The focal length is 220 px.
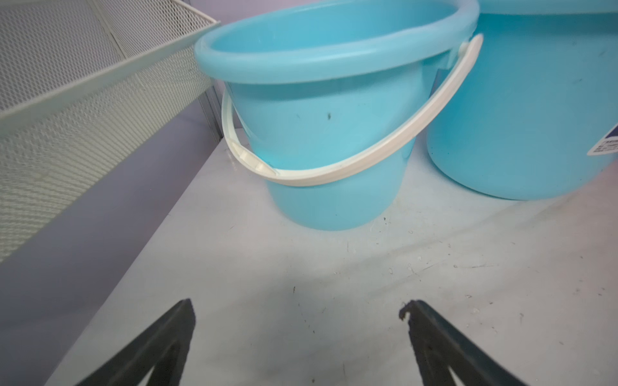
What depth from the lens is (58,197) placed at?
12.8 cm

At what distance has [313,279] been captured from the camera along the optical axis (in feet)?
0.698

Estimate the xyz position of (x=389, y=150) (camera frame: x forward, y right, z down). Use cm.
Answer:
(14.3, 5.6, -2.5)

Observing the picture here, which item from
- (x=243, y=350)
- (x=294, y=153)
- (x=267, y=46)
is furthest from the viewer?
(x=267, y=46)

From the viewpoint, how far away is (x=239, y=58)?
12.3 centimetres

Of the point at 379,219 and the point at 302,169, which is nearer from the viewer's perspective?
the point at 302,169

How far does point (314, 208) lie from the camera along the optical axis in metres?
0.215

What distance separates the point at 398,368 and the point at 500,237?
6.39 inches

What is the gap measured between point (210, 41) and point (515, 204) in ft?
1.133

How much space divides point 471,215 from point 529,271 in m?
0.066

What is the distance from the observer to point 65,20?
183mm

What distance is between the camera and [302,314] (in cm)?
19.2

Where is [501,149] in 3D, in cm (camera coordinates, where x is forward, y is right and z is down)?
(21.2, 19.3, -3.8)

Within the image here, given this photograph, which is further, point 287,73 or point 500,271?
point 500,271

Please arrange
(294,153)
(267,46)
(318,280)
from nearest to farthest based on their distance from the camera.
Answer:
(294,153) < (318,280) < (267,46)

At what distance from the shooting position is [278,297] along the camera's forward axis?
0.205 metres

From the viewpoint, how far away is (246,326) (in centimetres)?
19.1

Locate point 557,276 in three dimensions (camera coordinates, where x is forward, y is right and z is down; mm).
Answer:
(188, 219, 70)

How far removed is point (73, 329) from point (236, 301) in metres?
0.155

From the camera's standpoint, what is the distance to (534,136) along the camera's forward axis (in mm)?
191

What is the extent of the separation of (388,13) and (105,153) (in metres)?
0.291

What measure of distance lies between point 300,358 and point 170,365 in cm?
12.1

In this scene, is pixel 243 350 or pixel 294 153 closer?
pixel 294 153
